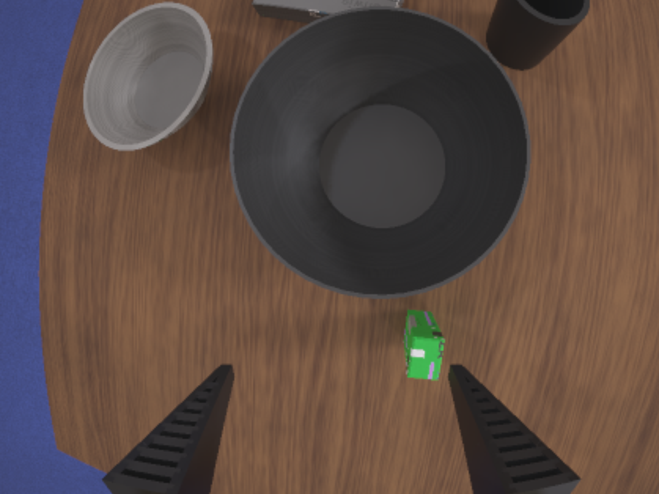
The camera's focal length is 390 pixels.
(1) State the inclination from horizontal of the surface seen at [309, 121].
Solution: around 51°
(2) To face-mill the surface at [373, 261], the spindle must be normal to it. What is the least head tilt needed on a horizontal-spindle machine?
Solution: around 31°
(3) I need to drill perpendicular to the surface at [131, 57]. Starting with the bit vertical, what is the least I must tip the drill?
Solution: around 60°
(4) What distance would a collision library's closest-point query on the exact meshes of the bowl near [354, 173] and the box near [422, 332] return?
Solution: around 2 cm
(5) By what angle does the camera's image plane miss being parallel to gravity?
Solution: around 81°
